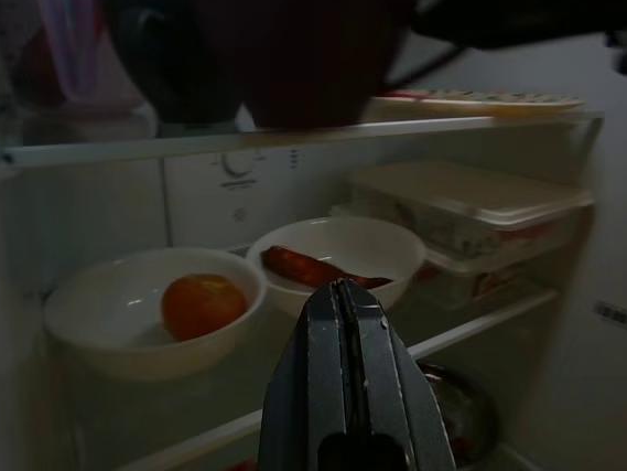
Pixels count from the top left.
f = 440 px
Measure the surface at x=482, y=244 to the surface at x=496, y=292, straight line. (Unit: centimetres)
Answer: Approximately 8.3 centimeters
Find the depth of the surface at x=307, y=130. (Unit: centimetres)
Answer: Approximately 23.0 centimeters
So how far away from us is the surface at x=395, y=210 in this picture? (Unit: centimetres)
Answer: Approximately 44.0 centimeters
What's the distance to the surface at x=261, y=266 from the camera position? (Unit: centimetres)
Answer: Approximately 39.3 centimeters
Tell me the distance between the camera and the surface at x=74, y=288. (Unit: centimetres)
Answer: Approximately 31.7 centimeters
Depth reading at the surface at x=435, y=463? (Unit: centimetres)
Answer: Approximately 6.3 centimeters
